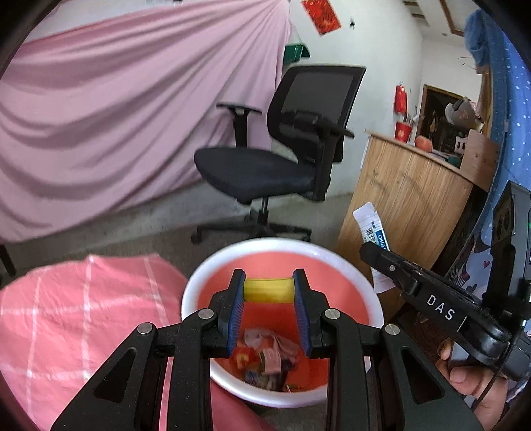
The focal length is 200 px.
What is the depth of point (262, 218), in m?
0.934
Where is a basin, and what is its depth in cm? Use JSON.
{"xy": [212, 275], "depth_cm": 29.4}
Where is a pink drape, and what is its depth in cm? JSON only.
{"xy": [116, 109], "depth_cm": 58.1}
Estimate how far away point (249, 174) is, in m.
0.591
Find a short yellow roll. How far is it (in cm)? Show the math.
Pixel: (268, 290)
Edge pixels: (269, 278), (269, 303)
Apparent size = 303 − 278 = 25 px
True size ≈ 1.4 cm
Depth = focal length × true size / apparent size = 200 × 1.4 / 25 = 11.2 cm
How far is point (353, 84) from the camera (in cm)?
58.1
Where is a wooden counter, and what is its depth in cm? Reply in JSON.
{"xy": [408, 192], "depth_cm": 53.7}
